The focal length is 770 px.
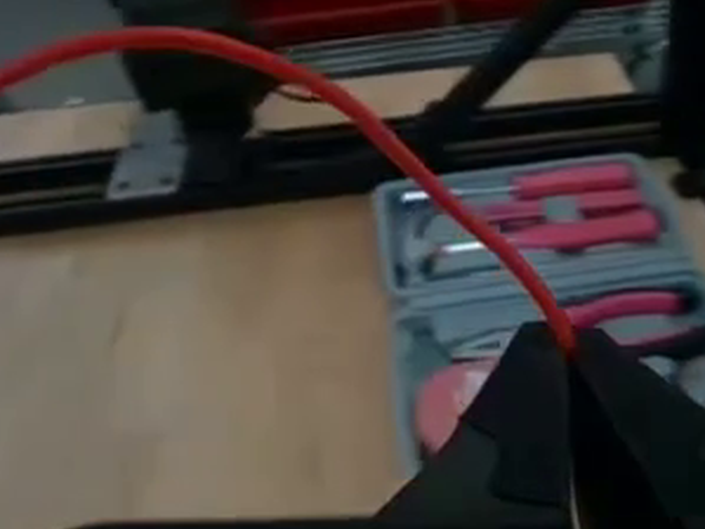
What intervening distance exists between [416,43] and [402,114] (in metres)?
1.329

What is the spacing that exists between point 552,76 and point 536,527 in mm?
712

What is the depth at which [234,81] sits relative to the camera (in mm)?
547

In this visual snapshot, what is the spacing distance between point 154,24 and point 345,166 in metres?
0.164

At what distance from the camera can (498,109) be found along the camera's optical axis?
63.7 centimetres

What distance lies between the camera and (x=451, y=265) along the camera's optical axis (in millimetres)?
499

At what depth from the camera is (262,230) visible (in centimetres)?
58.9

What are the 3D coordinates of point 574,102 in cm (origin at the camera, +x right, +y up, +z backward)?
(18.9, 13.9, -62.9)

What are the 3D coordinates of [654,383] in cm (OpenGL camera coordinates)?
(3.3, -1.3, -8.1)

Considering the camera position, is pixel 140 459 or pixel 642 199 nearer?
pixel 140 459

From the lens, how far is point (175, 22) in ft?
1.676

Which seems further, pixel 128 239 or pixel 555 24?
pixel 128 239

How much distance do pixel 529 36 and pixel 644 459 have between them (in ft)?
1.640

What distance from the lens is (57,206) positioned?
0.616m

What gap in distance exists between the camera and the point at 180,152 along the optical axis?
0.634 m

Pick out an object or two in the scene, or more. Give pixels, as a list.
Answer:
- cord (557,324)
- slack bow (194,41)

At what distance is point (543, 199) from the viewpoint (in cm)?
53.8

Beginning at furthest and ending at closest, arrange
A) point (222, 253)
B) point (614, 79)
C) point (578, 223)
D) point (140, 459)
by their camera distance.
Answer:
point (614, 79) > point (222, 253) > point (578, 223) > point (140, 459)
